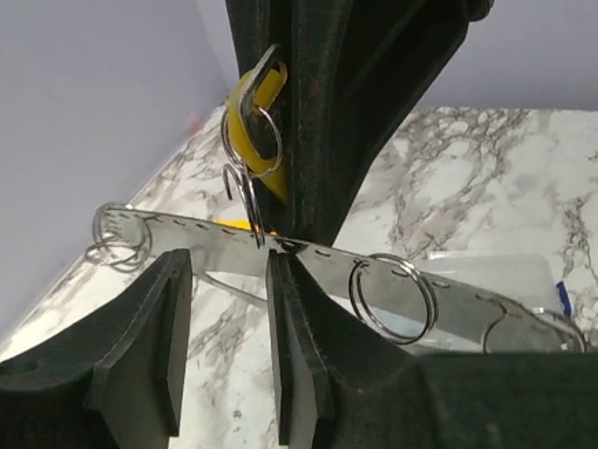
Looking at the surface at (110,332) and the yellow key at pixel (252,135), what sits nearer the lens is the surface at (110,332).
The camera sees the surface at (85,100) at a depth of 617 mm.
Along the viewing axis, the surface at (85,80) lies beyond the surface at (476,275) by 127 mm.
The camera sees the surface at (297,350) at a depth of 84 mm.
